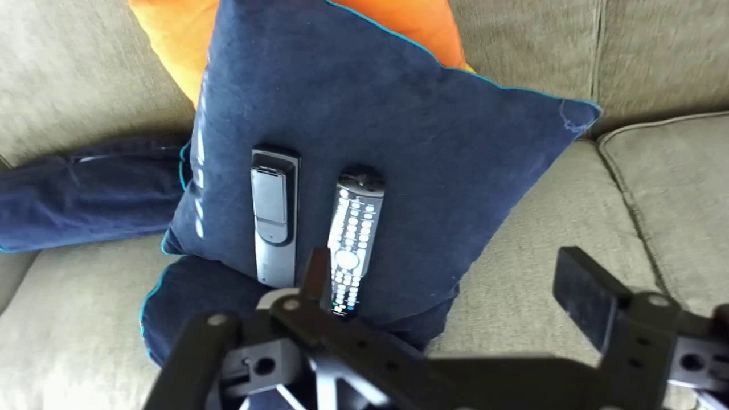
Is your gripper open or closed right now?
It's open.
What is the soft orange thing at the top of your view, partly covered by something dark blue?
It looks like an orange cushion.
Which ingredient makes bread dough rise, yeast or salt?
Yeast
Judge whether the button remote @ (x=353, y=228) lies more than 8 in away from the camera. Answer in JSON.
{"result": true}
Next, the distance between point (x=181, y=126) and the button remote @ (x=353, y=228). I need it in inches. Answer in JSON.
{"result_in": 18.7}
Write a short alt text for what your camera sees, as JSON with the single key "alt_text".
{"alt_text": "Dark gripper fingers in front of a beige sofa with cushions and handheld devices on it"}
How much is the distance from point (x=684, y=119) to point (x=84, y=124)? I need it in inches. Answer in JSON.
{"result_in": 41.1}
